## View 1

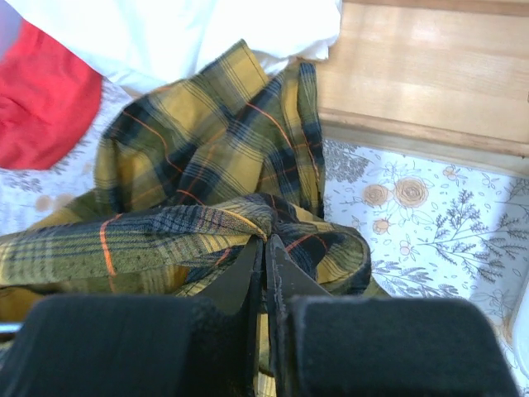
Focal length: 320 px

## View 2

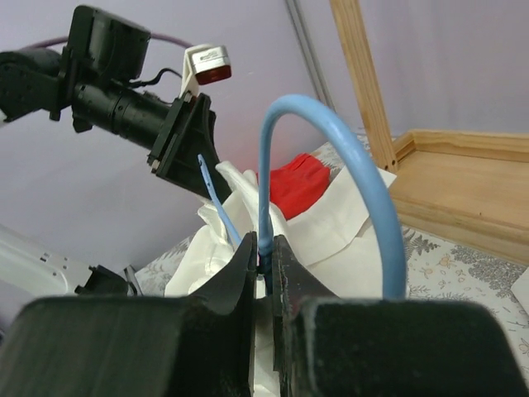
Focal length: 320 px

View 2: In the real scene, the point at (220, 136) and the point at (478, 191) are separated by 605 mm, point to point.
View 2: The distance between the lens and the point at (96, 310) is 34 mm.
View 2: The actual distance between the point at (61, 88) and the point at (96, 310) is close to 353 mm.
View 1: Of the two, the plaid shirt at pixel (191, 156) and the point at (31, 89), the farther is the point at (31, 89).
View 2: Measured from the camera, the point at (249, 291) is 96 mm away.
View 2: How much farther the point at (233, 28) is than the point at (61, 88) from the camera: 511 mm.
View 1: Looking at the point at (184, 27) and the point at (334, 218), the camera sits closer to the point at (184, 27).
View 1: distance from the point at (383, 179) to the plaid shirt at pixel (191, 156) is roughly 239 mm
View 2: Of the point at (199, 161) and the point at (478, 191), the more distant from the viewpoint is the point at (478, 191).
